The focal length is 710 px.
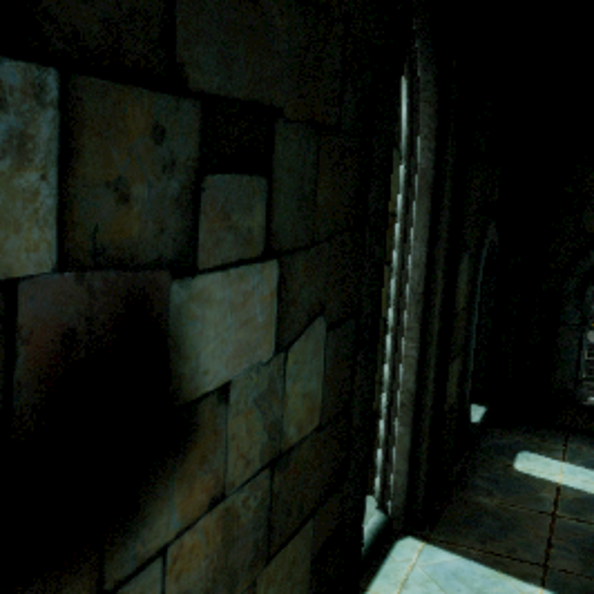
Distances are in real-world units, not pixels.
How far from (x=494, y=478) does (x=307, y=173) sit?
16.8ft

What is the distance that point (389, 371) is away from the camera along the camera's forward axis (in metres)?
5.88

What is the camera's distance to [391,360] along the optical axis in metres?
5.85

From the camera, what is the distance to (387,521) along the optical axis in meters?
5.88

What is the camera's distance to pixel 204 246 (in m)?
2.26

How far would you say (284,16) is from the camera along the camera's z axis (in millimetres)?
2560

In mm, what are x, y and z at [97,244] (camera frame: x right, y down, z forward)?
(-486, -133, 1793)

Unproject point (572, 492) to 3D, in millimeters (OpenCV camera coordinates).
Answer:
(2696, 1879, 6837)

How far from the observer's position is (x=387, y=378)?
19.3 ft

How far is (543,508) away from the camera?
6481 millimetres

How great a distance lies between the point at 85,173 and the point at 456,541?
5037 millimetres

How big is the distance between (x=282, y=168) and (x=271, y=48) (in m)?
0.44

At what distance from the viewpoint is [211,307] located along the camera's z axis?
235cm

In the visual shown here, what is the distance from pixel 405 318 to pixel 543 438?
3.57 meters

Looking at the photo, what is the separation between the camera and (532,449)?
7.87 metres

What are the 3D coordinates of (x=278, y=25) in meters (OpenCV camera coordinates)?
(-0.06, -0.97, 2.52)
